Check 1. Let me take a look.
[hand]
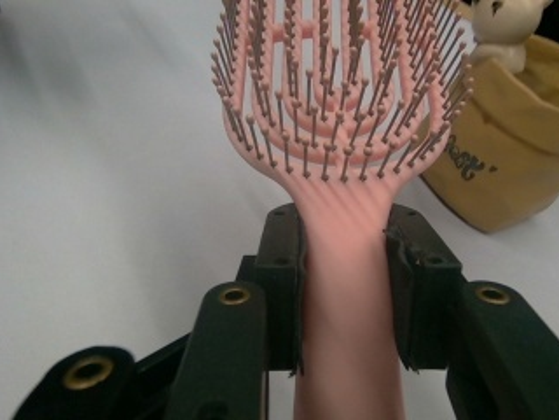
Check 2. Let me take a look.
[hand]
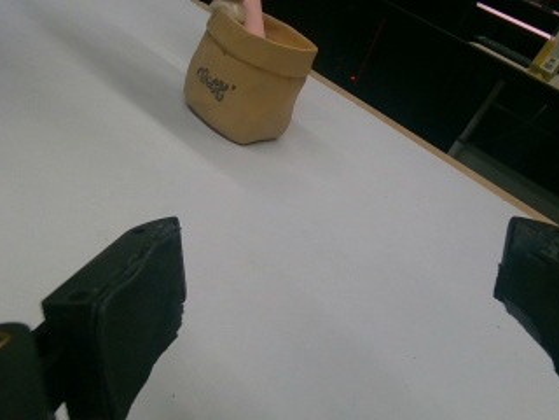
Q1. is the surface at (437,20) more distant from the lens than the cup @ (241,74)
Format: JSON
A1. {"estimate": true}

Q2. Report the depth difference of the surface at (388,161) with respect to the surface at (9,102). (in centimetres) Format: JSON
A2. {"estimate_cm": 12.9}

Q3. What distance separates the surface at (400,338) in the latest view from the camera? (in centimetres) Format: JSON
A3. {"estimate_cm": 18.3}

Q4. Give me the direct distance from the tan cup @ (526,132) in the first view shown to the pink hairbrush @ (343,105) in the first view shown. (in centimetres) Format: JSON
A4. {"estimate_cm": 10.9}

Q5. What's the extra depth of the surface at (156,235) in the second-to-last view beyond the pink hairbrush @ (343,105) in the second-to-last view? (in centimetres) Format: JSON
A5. {"estimate_cm": 8.2}

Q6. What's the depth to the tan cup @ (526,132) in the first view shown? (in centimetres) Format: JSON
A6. {"estimate_cm": 15.4}

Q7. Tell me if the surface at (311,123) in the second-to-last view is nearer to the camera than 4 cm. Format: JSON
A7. {"estimate": false}

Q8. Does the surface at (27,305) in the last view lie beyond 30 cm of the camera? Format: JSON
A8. {"estimate": false}

